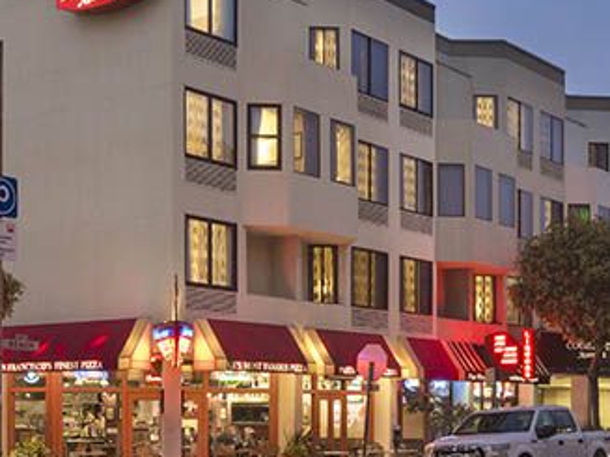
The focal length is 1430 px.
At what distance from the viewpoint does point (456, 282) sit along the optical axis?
1857 inches

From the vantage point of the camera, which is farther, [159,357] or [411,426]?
[411,426]

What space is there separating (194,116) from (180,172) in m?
1.59

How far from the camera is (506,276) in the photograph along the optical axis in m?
49.1

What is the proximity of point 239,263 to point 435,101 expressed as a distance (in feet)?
46.0

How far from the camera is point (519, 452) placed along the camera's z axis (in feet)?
97.6

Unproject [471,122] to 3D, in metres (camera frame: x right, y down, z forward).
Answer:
(5.36, -3.44, 46.62)

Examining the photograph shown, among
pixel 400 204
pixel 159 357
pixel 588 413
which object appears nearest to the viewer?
pixel 159 357

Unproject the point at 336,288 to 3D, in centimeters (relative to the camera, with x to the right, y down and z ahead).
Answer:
(87, 164, 3968)

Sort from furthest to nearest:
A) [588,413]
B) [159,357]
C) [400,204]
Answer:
[588,413] > [400,204] > [159,357]

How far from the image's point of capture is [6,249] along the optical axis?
27.8m

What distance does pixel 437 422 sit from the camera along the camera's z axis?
4298 cm

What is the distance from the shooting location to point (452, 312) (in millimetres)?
47069

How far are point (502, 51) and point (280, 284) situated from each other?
52.8 feet

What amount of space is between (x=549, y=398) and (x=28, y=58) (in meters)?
27.4

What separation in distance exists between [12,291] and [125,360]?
3.01m

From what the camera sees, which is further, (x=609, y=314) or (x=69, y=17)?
(x=609, y=314)

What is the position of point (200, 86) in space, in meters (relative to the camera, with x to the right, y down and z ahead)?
(-2.55, -3.46, 34.84)

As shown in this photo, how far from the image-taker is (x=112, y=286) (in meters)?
34.7

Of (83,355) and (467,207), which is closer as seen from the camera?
(83,355)

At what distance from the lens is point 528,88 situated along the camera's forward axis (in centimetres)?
5199

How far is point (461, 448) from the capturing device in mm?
29827

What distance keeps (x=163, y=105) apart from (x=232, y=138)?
8.75ft
